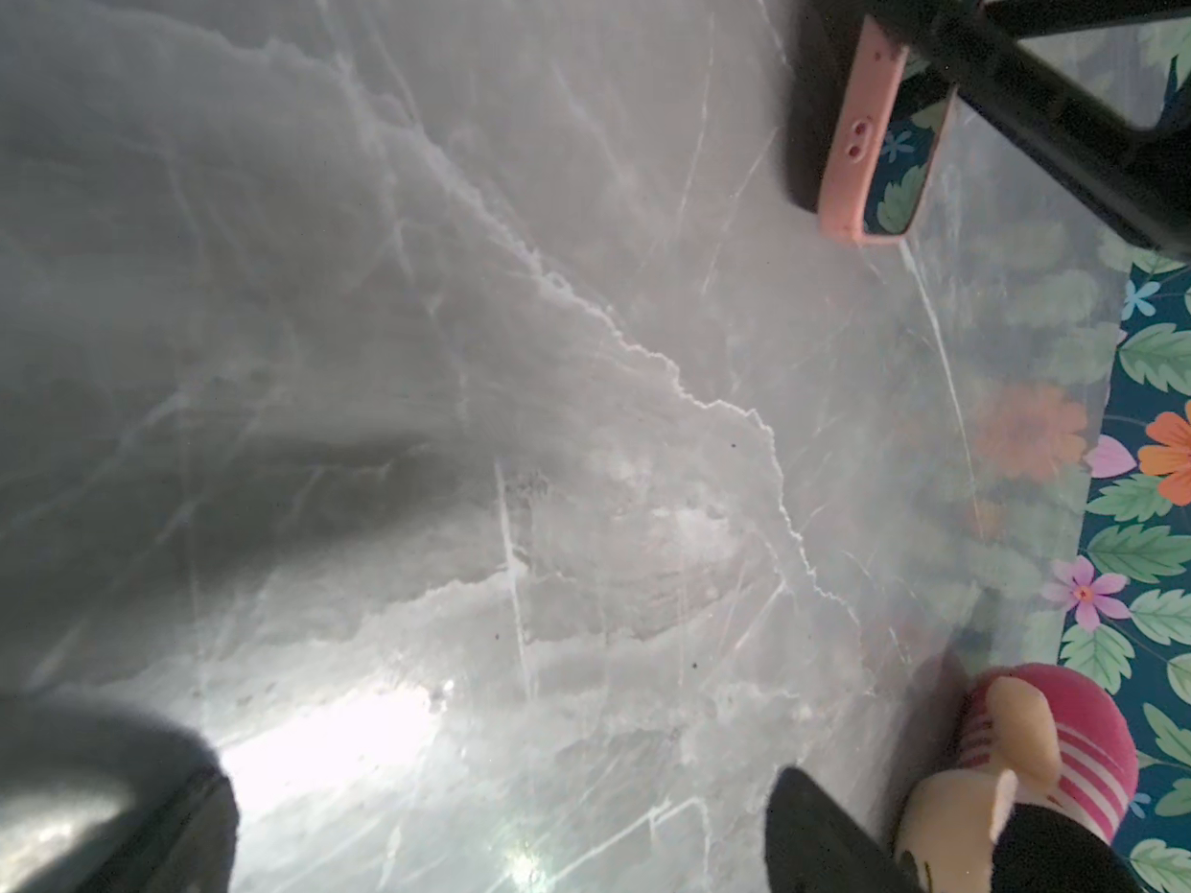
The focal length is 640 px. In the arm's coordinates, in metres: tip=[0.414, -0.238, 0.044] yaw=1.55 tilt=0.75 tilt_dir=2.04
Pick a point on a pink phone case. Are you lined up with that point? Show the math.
Pink phone case: at (871, 56)
Spot straight below the gripper: (394, 721)
Offset right in the image ≈ 0.125 m
Offset up in the image ≈ 0.130 m
Image right, in the arm's axes = (cos(yaw), sin(yaw)) = (cos(1.55), sin(1.55)) = (0.021, 1.000)
Image up, in the arm's axes = (-sin(yaw), cos(yaw)) = (-1.000, 0.021)
Move = offset right × image right + offset up × image up = 0.125 × (0.021, 1.000) + 0.130 × (-1.000, 0.021) = (-0.127, 0.128) m
New position = tip + move = (0.414, -0.238) + (-0.127, 0.128) = (0.287, -0.110) m
Length of the move = √((-0.127)² + 0.128²) = 0.180 m
Lined up (within 0.02 m)? 0.180 ≥ 0.02, so no
